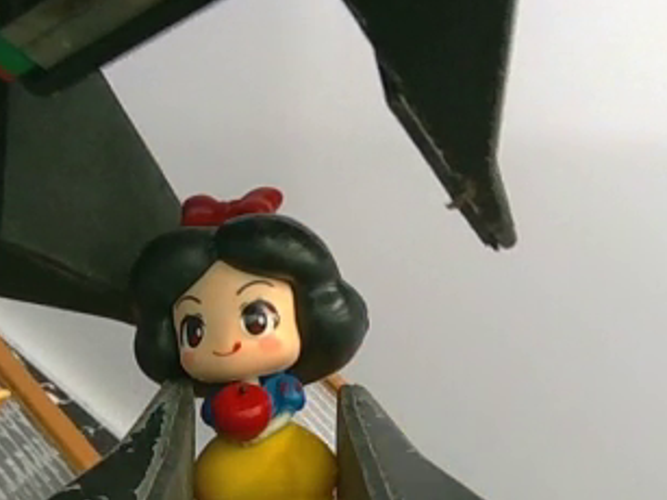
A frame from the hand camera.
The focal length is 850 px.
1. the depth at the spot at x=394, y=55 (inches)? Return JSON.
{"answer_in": 4.2}
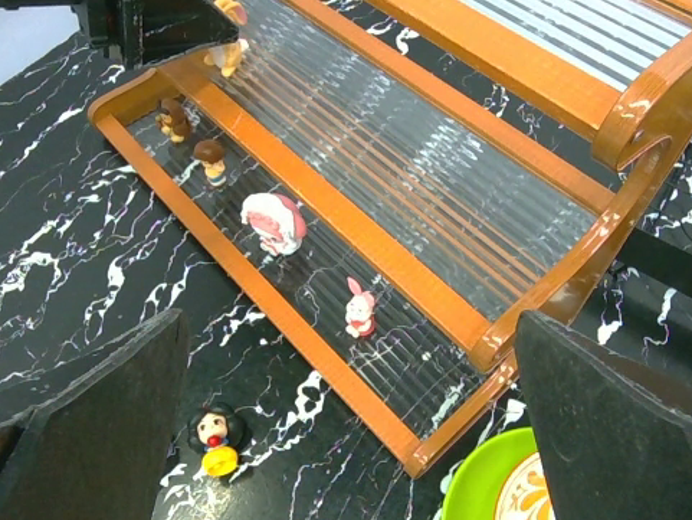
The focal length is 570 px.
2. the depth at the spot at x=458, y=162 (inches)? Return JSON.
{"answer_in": 14.9}
